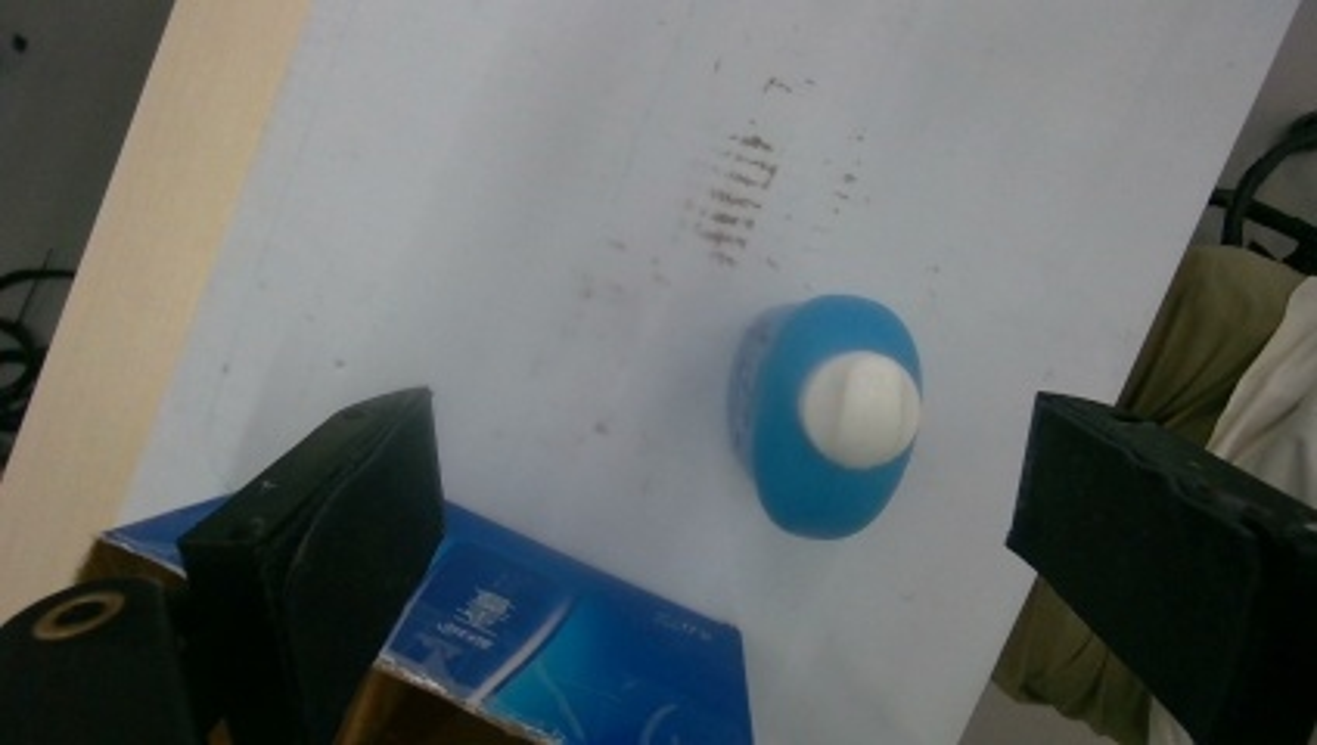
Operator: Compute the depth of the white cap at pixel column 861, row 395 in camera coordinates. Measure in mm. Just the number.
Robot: 183
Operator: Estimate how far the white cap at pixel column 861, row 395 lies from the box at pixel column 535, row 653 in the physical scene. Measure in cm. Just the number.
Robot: 17.1
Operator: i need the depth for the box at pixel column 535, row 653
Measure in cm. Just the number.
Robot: 26.8
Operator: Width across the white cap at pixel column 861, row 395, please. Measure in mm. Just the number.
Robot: 32
